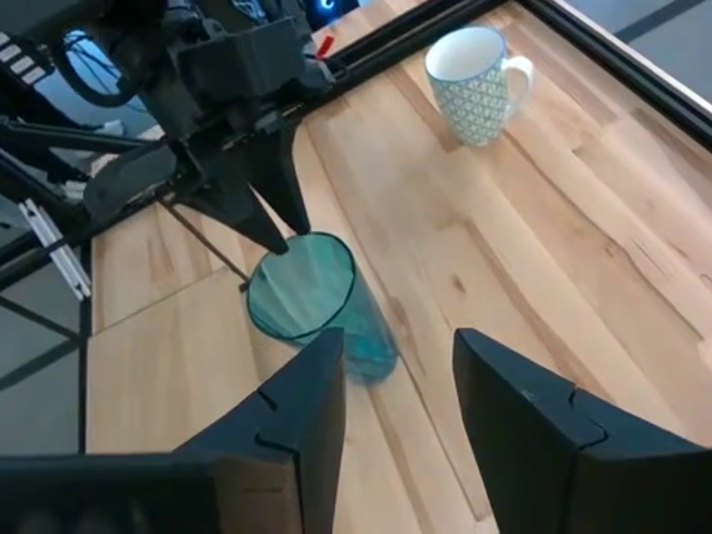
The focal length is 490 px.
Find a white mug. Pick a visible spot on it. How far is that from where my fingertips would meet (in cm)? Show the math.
Where the fingertips would meet: pixel (413, 348), depth ≈ 10.9 cm
White mug: pixel (476, 89), depth ≈ 49.5 cm
Forward = object depth − fingertip depth = 49.5 − 10.9 = 38.6 cm
Right of the fingertips ≈ 10.3 cm
Down from the fingertips ≈ -19.9 cm
Distance = √(forward² + right² + down²) = √(38.6² + 10.3² + (-19.9)²) = 44.6 cm
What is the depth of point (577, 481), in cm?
6.1
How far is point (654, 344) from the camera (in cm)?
40.2
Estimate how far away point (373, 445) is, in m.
0.44
